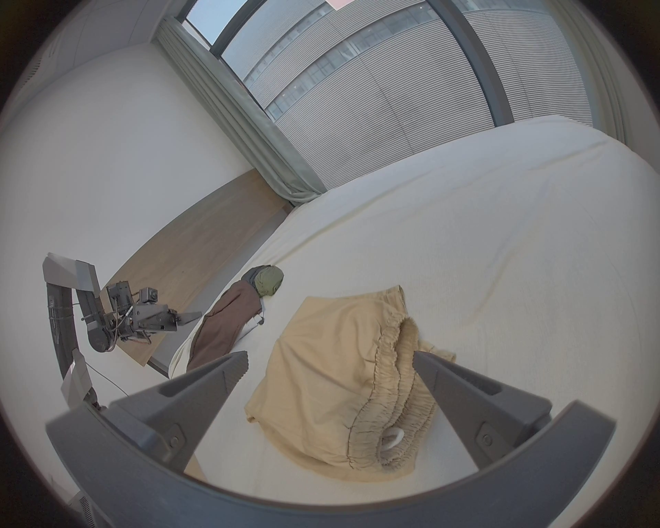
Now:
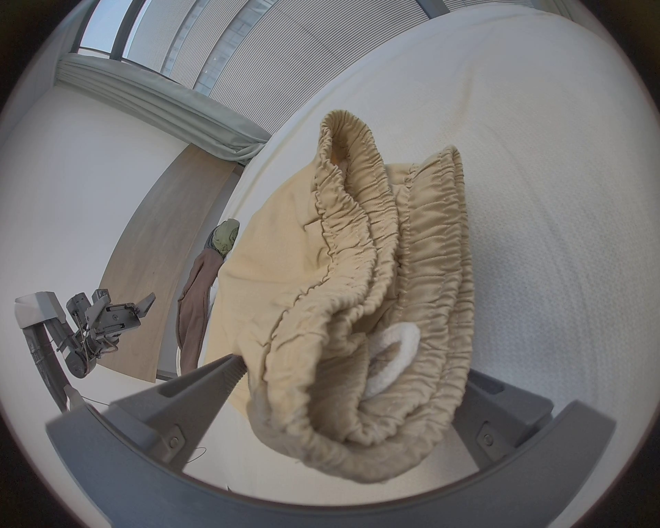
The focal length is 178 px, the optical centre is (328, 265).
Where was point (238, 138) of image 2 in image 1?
[297, 181]
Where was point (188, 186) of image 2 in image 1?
[240, 207]
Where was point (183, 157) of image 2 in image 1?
[243, 178]
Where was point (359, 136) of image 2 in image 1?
[411, 332]
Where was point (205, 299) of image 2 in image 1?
[237, 331]
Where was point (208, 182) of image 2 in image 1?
[258, 210]
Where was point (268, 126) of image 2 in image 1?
[325, 178]
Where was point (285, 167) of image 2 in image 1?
[341, 254]
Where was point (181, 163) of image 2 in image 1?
[241, 184]
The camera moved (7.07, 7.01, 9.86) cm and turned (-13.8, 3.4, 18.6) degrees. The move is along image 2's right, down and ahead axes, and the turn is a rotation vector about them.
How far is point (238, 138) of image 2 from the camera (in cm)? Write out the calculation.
Same point in image 1: (297, 181)
Lens distortion: too large to triangulate
Estimated depth ≈ 95.3 cm
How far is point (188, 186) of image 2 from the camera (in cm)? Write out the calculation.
Same point in image 1: (240, 207)
Lens distortion: too large to triangulate
Estimated depth ≈ 86.8 cm
